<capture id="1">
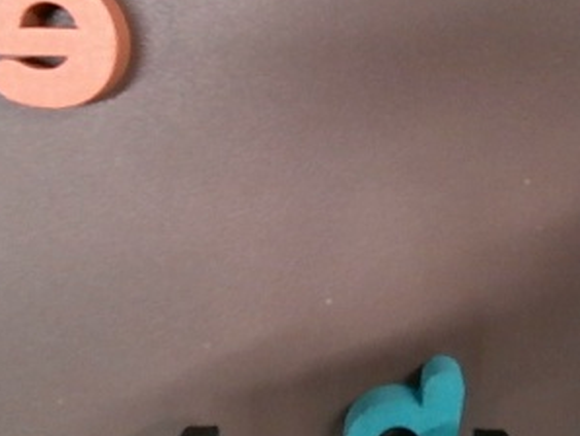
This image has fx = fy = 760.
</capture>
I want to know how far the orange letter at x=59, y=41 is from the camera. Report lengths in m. roughly 0.152 metres
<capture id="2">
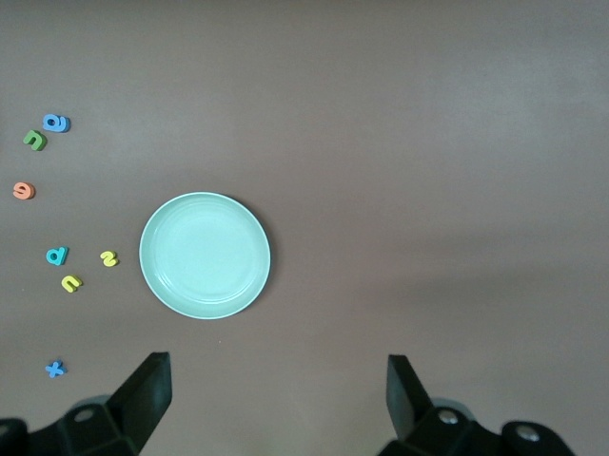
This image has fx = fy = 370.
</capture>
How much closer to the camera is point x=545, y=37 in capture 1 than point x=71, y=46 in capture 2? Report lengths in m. 0.385 metres
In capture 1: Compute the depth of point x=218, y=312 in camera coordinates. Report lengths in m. roughly 0.171 metres
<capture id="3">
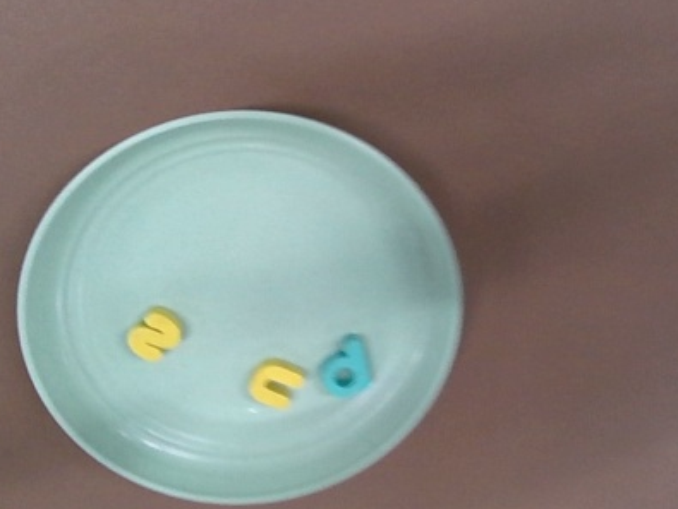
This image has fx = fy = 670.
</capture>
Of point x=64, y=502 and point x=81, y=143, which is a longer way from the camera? point x=64, y=502
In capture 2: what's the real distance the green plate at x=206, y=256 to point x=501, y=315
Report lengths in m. roughly 0.491 metres
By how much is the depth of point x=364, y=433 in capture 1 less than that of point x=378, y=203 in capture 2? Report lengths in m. 0.406 metres
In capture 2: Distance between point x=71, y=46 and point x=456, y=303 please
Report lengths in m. roughly 0.705 metres
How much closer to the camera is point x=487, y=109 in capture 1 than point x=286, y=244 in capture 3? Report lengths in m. 0.171 metres
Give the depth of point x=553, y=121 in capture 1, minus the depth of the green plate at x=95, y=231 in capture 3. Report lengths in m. -0.152 metres
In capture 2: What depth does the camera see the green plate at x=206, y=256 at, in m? roughly 0.579 metres
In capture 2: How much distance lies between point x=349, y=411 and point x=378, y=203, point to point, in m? roughly 0.363 metres
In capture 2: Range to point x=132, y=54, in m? roughly 0.531 metres
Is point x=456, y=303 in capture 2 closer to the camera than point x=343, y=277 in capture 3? no
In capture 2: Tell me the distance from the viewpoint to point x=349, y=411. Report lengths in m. roughly 0.633 metres
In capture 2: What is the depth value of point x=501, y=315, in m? roughly 0.603 metres
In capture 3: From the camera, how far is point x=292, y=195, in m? roughly 0.313 metres
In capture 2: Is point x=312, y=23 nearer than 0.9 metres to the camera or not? yes
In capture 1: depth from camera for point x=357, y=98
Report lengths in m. roughly 0.153 metres
